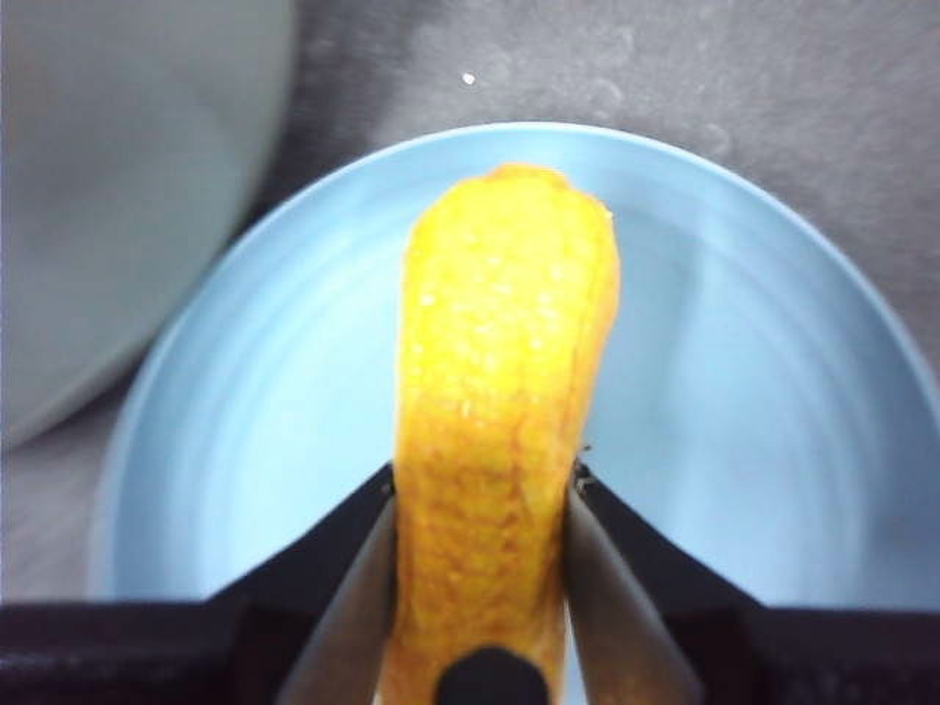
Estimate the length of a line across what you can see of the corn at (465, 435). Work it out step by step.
True size ≈ 3.1 cm
Edge pixels: (396, 431), (579, 442)
Apparent size = √((579 − 396)² + (442 − 431)²) = 183 px
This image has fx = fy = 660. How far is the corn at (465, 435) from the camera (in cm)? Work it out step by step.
Depth = focal length × true size / apparent size = 660 × 3.1 / 183 = 11.2 cm
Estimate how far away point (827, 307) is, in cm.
16.0
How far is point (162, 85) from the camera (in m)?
0.172
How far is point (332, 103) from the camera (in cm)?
22.1
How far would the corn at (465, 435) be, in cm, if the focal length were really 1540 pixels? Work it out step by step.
Depth = focal length × true size / apparent size = 1540 × 3.1 / 183 = 26.1 cm
